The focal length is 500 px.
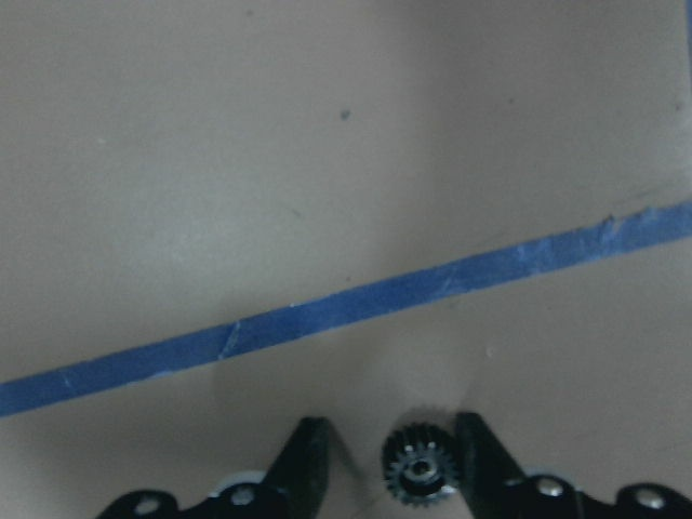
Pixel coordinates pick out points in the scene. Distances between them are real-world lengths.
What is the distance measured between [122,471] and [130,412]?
0.067 ft

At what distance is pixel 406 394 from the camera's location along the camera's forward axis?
146 millimetres

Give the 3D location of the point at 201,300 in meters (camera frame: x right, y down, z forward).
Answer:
(-0.040, 0.011, 0.136)

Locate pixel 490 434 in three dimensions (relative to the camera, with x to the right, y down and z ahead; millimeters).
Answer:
(39, 49, 140)

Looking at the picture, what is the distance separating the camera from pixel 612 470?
0.156 m

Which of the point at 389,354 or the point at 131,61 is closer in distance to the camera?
the point at 131,61

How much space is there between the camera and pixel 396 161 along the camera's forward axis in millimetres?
128

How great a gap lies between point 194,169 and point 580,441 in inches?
5.42

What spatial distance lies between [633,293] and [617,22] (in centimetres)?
7.2

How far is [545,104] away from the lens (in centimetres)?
12.6

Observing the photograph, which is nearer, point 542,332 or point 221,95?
point 221,95

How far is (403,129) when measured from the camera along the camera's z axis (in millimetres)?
126

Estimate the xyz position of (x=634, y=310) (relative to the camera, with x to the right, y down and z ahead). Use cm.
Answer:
(8.1, 1.5, 14.2)

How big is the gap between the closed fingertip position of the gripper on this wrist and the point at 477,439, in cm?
3.3

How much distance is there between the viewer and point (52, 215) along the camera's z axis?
0.128 m

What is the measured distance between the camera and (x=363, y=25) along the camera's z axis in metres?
0.119

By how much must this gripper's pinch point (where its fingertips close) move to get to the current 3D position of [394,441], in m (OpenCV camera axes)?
(0.001, -0.004, -0.012)

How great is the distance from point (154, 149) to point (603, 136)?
0.376ft

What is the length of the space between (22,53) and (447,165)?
0.349 ft

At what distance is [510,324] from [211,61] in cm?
10.5

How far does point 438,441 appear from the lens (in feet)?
0.479

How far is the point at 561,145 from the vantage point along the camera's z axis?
0.423 ft

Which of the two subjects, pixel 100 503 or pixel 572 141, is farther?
pixel 100 503

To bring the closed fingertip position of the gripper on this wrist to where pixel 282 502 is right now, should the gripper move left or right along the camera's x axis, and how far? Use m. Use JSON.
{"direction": "left", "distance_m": 0.026}
